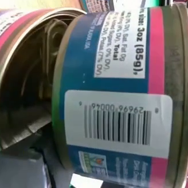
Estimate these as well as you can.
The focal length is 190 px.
Relative to the gripper's current aim, how far over and up or down is the blue-and-pink tin seen at (121, 97) (mm)?
Answer:
Left by 6 millimetres; up by 29 millimetres
